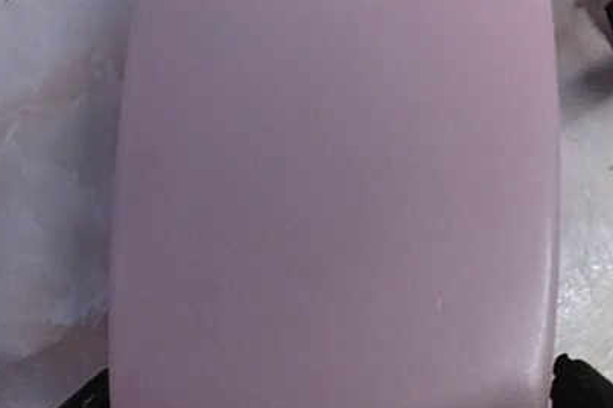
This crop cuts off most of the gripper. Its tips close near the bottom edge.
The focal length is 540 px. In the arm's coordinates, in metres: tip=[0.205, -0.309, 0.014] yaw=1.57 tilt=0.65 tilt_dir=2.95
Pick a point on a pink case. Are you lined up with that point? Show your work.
Pink case: at (335, 146)
Spot straight below the gripper: (342, 399)
Gap right in the image ≈ -0.004 m
Gap up in the image ≈ 0.045 m
Image right, in the arm's axes = (cos(yaw), sin(yaw)) = (cos(1.57), sin(1.57)) = (0.001, 1.000)
Image up, in the arm's axes = (-sin(yaw), cos(yaw)) = (-1.000, 0.001)
Move = gap right * image right + gap up * image up = -0.004 * (0.001, 1.000) + 0.045 * (-1.000, 0.001) = (-0.045, -0.004) m
Goal = tip + move = (0.205, -0.309) + (-0.045, -0.004) = (0.160, -0.313) m
Distance to move = sqrt((-0.045)^2 + (-0.004)^2) = 0.045 m
Lined up (within 0.02 m)? 0.045 >= 0.02, so no
